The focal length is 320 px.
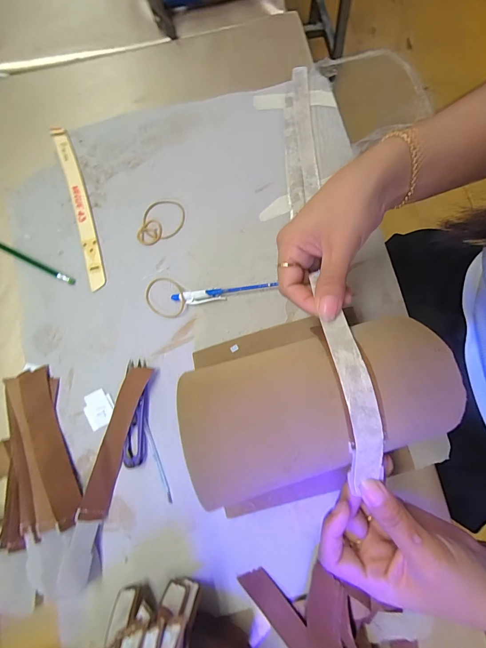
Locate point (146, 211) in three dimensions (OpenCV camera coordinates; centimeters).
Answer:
(-10.8, -12.6, 35.6)

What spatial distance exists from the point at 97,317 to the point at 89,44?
0.360m

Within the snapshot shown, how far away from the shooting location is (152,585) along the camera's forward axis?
29.5 cm

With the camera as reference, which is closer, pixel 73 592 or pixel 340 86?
pixel 73 592

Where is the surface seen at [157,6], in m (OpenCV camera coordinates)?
(-0.105, -0.389, 0.388)

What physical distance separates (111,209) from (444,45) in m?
1.775

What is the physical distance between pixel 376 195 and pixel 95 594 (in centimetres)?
41.3

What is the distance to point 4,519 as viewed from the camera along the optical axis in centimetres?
28.4

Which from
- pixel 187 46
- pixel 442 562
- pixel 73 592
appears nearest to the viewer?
pixel 442 562

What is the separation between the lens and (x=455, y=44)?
4.420ft

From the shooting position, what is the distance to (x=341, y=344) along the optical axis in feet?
0.713

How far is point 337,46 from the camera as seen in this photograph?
1096 mm

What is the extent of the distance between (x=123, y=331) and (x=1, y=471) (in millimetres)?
178

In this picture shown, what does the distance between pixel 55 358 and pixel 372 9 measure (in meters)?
1.708

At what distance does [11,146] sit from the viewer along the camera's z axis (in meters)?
0.374

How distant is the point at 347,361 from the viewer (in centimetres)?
20.8

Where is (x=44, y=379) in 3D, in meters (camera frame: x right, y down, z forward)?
(-0.206, 0.058, 0.328)

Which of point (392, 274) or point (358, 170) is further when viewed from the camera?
point (392, 274)

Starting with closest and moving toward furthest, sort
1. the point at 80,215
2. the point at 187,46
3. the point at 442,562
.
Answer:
the point at 442,562 → the point at 80,215 → the point at 187,46

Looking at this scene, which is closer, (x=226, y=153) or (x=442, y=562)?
(x=442, y=562)

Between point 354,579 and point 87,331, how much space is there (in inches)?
12.42

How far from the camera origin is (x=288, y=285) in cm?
25.0

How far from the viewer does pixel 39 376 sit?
0.328 meters
